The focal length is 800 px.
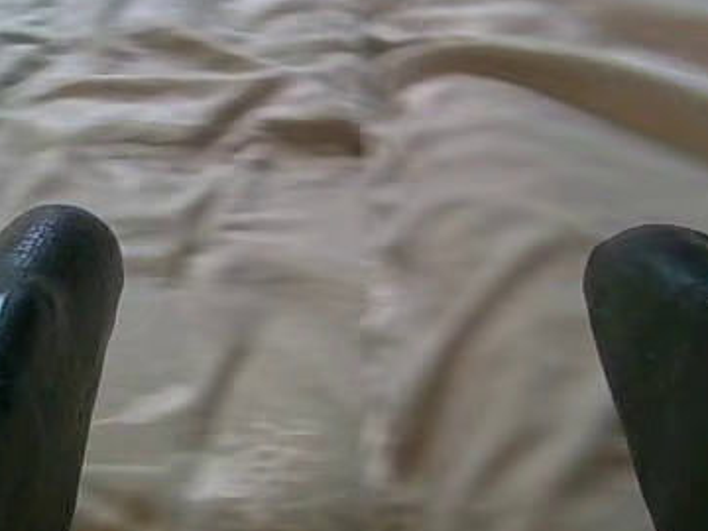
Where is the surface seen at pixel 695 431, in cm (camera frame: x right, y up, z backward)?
(3.4, -1.7, -8.2)

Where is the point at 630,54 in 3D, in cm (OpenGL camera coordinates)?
(13.5, 10.4, -38.7)

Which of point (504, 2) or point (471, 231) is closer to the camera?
point (471, 231)

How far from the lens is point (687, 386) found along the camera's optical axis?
0.084 meters

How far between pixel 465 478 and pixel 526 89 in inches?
7.65

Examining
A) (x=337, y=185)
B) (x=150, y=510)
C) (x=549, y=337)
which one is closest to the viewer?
(x=549, y=337)

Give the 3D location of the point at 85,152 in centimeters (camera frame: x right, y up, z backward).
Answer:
(-17.2, 7.2, -48.9)

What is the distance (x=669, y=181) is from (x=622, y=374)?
0.256 meters

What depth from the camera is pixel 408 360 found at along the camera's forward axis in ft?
1.003

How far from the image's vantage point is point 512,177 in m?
0.336

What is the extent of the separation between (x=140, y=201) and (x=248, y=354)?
13.2cm

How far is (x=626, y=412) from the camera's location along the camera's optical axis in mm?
99

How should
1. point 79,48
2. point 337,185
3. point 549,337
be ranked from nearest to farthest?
point 549,337, point 337,185, point 79,48

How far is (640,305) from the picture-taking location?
93 mm

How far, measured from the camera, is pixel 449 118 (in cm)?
37.2

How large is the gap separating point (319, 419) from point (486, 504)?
4.76 inches

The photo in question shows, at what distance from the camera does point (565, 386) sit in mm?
273

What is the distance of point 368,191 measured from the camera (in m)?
0.477

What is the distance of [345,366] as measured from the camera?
1.275ft

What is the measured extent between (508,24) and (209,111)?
209mm

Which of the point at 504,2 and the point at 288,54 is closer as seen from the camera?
the point at 504,2

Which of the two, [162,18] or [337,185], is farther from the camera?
[162,18]

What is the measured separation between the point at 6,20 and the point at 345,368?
0.414 m
